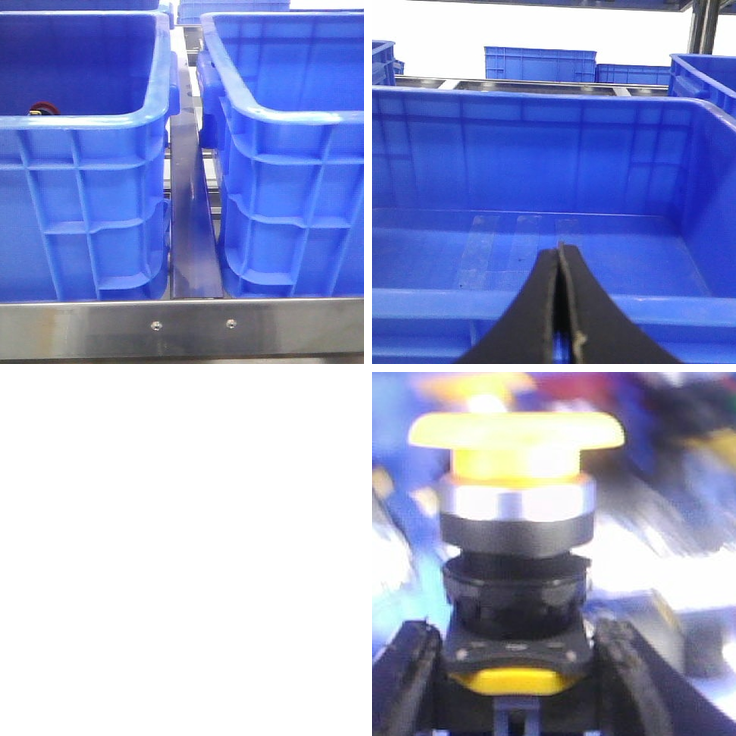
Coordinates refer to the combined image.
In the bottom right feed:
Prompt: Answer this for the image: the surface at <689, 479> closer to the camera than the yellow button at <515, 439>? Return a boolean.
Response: False

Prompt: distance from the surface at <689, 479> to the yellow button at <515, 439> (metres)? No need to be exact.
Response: 0.13 metres

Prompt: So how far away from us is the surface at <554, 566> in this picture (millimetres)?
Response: 106 millimetres.

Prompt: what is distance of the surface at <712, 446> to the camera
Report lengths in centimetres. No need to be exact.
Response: Roughly 22 centimetres.

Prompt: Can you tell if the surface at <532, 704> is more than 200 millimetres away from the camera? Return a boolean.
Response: False

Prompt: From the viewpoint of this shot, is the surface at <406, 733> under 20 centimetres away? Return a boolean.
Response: True

